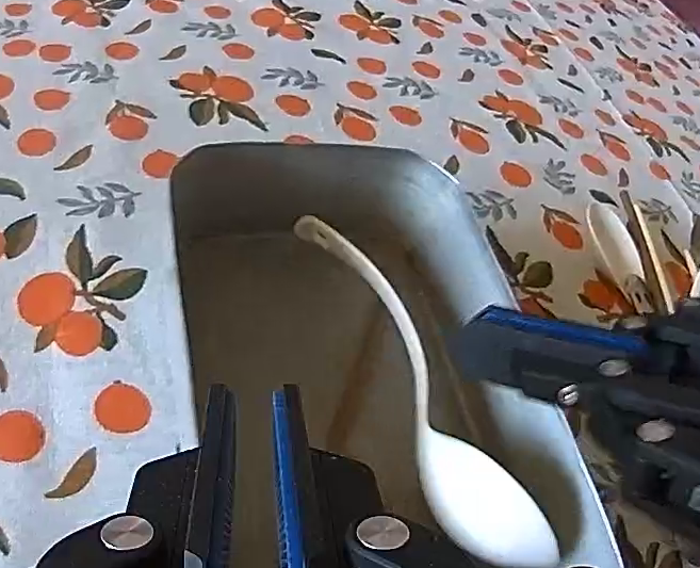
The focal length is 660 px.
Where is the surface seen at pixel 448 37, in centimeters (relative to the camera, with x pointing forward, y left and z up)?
(48.9, -8.1, 19.2)

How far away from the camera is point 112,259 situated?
270 millimetres

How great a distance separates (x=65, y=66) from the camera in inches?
13.67

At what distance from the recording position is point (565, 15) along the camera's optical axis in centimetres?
60.2

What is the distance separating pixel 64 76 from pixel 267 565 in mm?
290

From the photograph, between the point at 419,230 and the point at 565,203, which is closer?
the point at 419,230

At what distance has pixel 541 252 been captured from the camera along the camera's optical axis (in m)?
0.351

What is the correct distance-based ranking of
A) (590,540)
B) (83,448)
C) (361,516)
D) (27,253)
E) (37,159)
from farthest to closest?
(37,159) > (27,253) > (83,448) > (590,540) > (361,516)

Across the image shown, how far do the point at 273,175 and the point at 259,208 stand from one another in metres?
0.019

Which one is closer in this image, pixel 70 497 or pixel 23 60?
pixel 70 497

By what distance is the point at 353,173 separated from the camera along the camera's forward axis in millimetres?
281

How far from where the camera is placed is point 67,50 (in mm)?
357

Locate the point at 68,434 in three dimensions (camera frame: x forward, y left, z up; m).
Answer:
(0.217, 0.100, -0.056)

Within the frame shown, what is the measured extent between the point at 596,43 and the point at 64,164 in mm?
504

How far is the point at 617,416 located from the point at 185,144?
0.260 m

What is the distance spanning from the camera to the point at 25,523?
191 mm

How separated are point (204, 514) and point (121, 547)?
0.044 feet

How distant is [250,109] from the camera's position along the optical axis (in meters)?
0.363

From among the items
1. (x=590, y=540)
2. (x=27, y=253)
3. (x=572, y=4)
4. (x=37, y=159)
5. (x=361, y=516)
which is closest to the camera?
(x=361, y=516)

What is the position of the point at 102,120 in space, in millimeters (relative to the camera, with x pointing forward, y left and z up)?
(325, 131, 87)

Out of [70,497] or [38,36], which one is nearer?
[70,497]

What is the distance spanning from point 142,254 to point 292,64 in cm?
19.0

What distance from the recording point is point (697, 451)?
0.122 m
